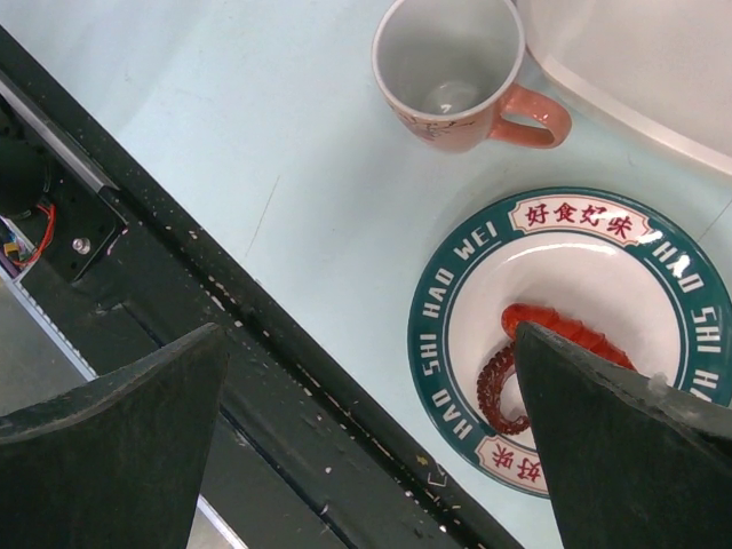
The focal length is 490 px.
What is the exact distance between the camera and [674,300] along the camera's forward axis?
310mm

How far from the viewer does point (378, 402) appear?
36.4 cm

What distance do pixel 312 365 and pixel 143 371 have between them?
286mm

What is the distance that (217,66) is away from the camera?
0.411 meters

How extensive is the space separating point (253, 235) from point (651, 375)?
11.83 inches

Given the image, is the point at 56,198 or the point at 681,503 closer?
the point at 681,503

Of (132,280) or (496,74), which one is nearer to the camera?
(496,74)

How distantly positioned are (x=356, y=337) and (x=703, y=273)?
9.12 inches

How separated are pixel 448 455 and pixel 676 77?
0.996 ft

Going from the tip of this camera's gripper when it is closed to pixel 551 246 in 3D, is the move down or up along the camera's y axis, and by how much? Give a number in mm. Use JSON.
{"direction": "up", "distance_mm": 37}

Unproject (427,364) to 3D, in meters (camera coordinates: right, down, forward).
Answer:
(0.042, 0.061, 0.335)

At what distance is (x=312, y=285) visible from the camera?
378 mm

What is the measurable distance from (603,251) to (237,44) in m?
0.329

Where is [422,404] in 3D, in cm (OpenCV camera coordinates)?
(3.8, 8.7, 33.0)

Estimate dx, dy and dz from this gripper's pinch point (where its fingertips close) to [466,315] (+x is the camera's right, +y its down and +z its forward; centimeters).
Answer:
(6.8, 1.0, 19.2)

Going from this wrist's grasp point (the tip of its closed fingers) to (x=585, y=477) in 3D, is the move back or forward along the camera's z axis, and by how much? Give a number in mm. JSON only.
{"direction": "back", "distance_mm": 48}

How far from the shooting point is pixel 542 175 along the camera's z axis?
34.4cm

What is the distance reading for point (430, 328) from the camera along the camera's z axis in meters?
0.338

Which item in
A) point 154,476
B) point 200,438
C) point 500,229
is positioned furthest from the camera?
point 500,229

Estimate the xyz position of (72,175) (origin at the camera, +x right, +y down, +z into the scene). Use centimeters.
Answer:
(-25.1, -8.5, 42.1)

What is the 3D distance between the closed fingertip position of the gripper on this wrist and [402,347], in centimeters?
21.4

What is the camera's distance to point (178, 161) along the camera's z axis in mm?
413

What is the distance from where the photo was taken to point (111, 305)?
1.341ft

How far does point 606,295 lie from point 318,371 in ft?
0.702

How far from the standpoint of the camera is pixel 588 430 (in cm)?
9.9

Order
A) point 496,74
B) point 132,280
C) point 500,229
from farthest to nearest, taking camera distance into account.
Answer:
point 132,280, point 500,229, point 496,74

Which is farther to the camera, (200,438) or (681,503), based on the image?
(200,438)
